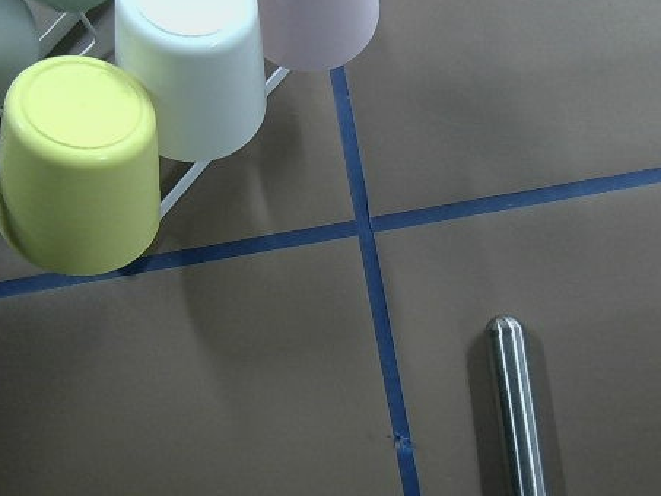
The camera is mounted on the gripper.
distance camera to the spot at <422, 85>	43 cm
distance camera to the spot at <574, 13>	43 cm
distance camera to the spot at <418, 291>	42 cm
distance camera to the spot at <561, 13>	44 cm
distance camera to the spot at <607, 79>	43 cm
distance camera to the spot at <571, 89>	43 cm
